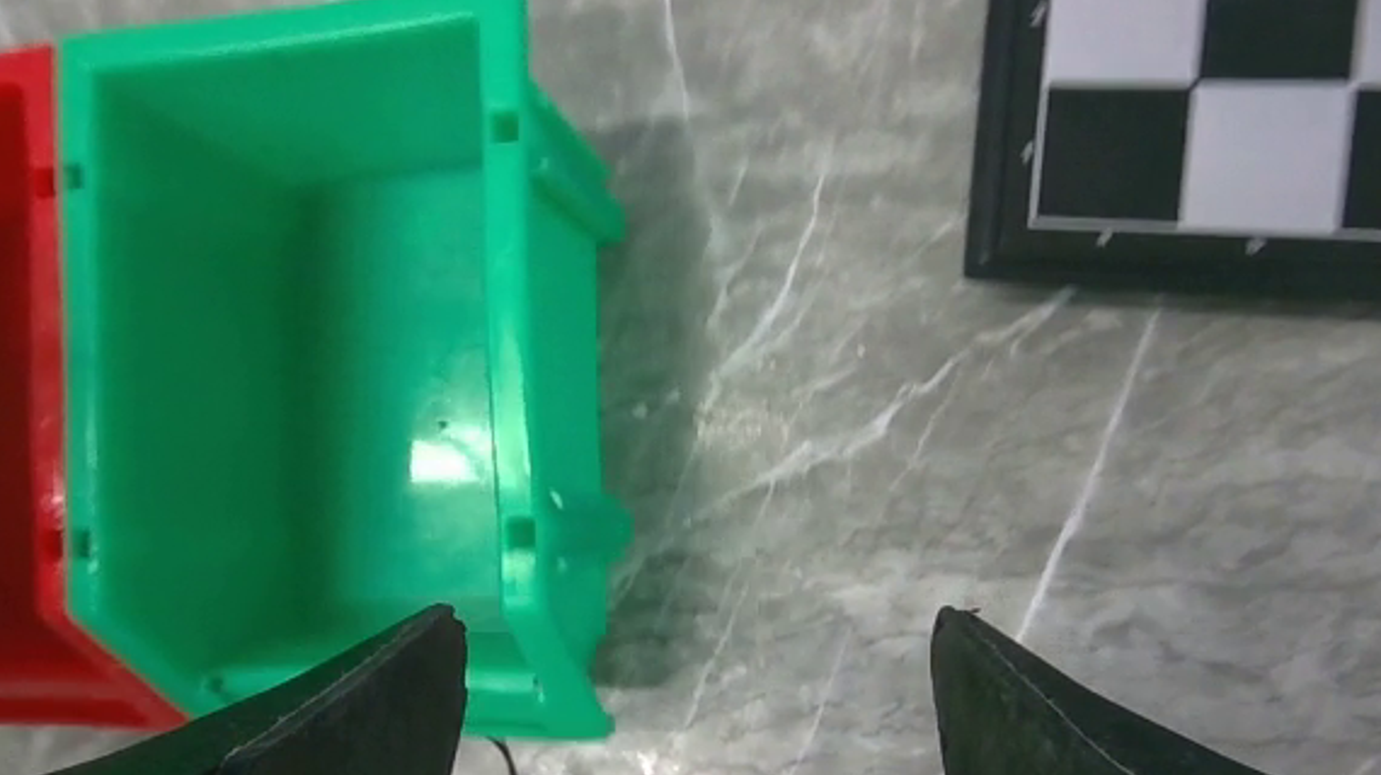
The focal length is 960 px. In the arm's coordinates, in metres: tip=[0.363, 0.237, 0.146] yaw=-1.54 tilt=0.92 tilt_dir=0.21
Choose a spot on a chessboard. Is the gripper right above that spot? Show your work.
Chessboard: pixel (1222, 112)
Where the gripper would land: (819, 587)
Error right in the image ≈ 0.103 m
Error up in the image ≈ 0.119 m
Image right, in the arm's axes = (cos(yaw), sin(yaw)) = (cos(-1.54), sin(-1.54)) = (0.031, -1.000)
Image up, in the arm's axes = (-sin(yaw), cos(yaw)) = (1.000, 0.031)
Move = error right × image right + error up × image up = 0.103 × (0.031, -1.000) + 0.119 × (1.000, 0.031) = (0.122, -0.099) m
New position = tip + move = (0.363, 0.237) + (0.122, -0.099) = (0.485, 0.138) m
Length of the move = √(0.122² + (-0.099)²) = 0.157 m
Lined up (within 0.02 m)? 0.157 ≥ 0.02, so no
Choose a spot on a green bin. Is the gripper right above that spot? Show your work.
Green bin: pixel (337, 221)
Where the gripper would land: (819, 587)
Error right in the image ≈ -0.149 m
Error up in the image ≈ 0.113 m
Image right, in the arm's axes = (cos(yaw), sin(yaw)) = (cos(-1.54), sin(-1.54)) = (0.031, -1.000)
Image up, in the arm's axes = (-sin(yaw), cos(yaw)) = (1.000, 0.031)
Move = error right × image right + error up × image up = -0.149 × (0.031, -1.000) + 0.113 × (1.000, 0.031) = (0.108, 0.153) m
New position = tip + move = (0.363, 0.237) + (0.108, 0.153) = (0.471, 0.390) m
Length of the move = √(0.108² + 0.153²) = 0.187 m
Lined up (within 0.02 m)? 0.187 ≥ 0.02, so no
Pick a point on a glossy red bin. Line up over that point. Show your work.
Glossy red bin: pixel (15, 664)
Where the gripper would land: (819, 587)
Error right in the image ≈ -0.236 m
Error up in the image ≈ -0.024 m
Image right, in the arm's axes = (cos(yaw), sin(yaw)) = (cos(-1.54), sin(-1.54)) = (0.031, -1.000)
Image up, in the arm's axes = (-sin(yaw), cos(yaw)) = (1.000, 0.031)
Move = error right × image right + error up × image up = -0.236 × (0.031, -1.000) + (-0.024) × (1.000, 0.031) = (-0.031, 0.235) m
New position = tip + move = (0.363, 0.237) + (-0.031, 0.235) = (0.332, 0.472) m
Length of the move = √((-0.031)² + 0.235²) = 0.237 m
Lined up before moving (within 0.02 m)? 0.237 ≥ 0.02, so no
